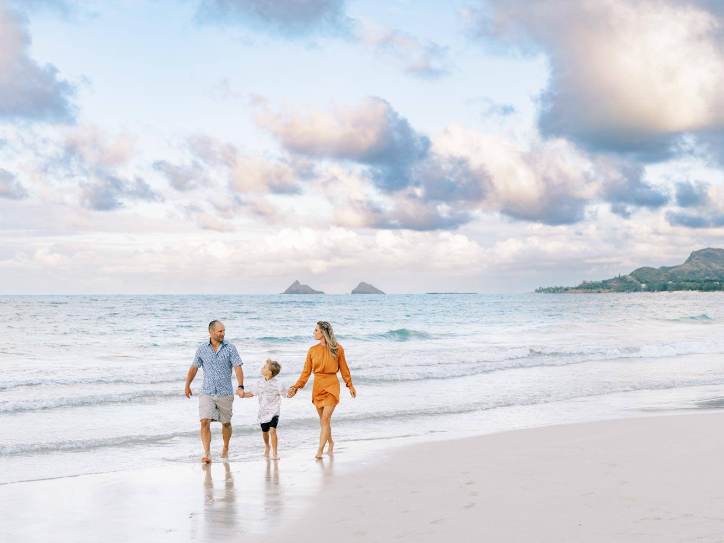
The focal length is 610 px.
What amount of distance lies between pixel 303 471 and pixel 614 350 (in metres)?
21.6

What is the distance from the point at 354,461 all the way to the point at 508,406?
6.60 m

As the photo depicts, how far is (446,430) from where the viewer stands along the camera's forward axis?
11.6m

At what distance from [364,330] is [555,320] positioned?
67.8ft

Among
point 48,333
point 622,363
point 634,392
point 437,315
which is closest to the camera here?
point 634,392

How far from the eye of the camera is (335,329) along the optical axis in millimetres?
49004

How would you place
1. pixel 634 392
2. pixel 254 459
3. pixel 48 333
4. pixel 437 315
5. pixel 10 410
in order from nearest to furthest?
pixel 254 459 < pixel 10 410 < pixel 634 392 < pixel 48 333 < pixel 437 315

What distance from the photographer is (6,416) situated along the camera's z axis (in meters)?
13.1

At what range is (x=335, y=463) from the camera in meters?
8.84

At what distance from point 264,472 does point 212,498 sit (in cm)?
131

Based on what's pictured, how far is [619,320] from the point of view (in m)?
54.2

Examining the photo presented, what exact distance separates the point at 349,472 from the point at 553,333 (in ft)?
116

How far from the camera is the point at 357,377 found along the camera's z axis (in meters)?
18.6

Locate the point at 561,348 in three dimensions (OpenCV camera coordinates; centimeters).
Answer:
(896, 349, 2731)

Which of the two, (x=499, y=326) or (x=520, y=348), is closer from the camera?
(x=520, y=348)

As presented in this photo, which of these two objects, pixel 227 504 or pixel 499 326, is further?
pixel 499 326

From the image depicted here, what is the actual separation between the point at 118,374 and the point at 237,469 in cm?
1175

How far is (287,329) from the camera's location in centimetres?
4524

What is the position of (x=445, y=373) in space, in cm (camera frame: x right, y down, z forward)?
(272, 333, 1979)

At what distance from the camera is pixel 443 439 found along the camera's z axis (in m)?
10.5

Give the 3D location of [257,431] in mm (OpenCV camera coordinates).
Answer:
(-2010, 3075, 11757)

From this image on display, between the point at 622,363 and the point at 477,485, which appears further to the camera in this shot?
the point at 622,363

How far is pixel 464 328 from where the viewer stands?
48414 mm
